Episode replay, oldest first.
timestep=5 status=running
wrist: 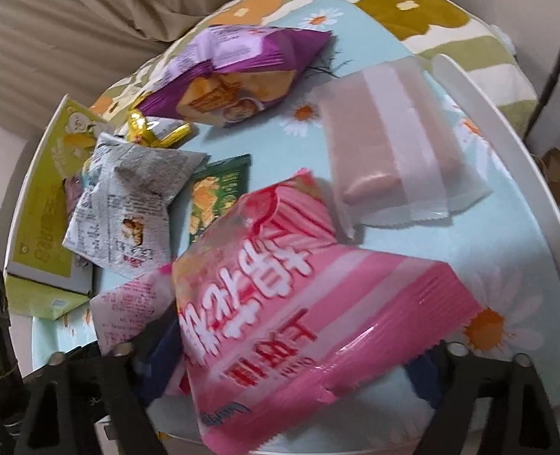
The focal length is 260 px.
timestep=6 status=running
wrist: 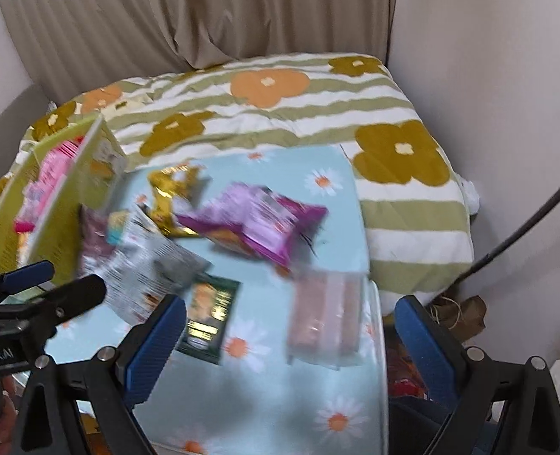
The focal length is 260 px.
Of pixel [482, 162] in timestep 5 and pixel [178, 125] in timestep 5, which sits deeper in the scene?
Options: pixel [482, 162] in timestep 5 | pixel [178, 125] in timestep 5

pixel [178, 125] in timestep 5

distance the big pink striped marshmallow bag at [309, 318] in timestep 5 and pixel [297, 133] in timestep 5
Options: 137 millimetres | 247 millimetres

137 millimetres

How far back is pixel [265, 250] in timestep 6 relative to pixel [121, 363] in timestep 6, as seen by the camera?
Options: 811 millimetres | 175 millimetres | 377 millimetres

175 millimetres

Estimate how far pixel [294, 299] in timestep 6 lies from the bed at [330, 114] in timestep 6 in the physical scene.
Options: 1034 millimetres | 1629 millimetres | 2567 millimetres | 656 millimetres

656 millimetres

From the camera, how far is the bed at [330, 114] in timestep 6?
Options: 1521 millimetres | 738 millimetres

738 millimetres

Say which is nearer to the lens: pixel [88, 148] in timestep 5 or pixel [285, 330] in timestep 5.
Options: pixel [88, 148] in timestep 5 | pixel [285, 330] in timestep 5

pixel [285, 330] in timestep 5

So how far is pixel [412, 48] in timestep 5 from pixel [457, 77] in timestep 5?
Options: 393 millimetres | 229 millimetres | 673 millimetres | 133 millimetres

393 millimetres

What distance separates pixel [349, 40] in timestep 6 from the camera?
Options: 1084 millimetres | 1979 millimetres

1084 millimetres

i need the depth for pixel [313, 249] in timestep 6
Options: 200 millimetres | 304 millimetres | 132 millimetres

304 millimetres

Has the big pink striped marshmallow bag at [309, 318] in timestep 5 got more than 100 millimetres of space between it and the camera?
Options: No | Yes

No

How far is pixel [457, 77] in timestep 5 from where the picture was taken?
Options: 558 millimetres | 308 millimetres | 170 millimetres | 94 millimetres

94 millimetres

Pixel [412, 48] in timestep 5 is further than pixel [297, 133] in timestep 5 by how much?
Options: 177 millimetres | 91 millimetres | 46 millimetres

177 millimetres

